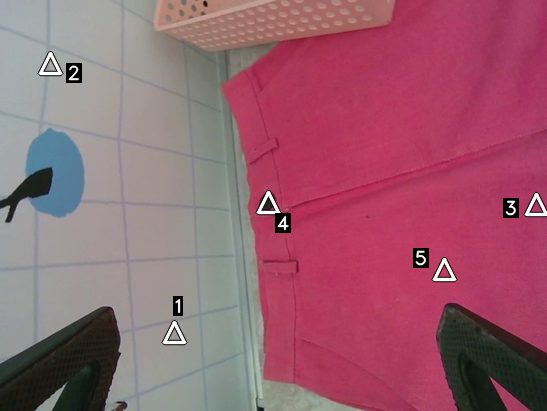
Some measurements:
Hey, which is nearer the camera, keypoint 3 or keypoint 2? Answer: keypoint 3
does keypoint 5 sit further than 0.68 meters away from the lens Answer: No
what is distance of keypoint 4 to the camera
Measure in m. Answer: 0.391
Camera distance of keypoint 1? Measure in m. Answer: 0.385
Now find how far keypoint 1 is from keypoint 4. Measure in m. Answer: 0.186
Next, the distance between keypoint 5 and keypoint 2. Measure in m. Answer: 0.420
